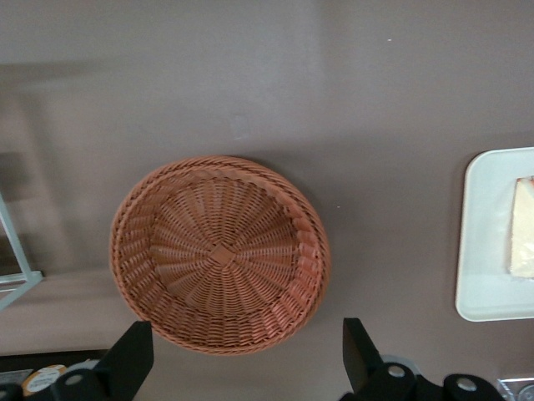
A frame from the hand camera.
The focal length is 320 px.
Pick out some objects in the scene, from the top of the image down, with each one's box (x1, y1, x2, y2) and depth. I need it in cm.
white tray: [456, 148, 534, 322], 49.0 cm
brown wicker basket: [110, 156, 330, 355], 47.3 cm

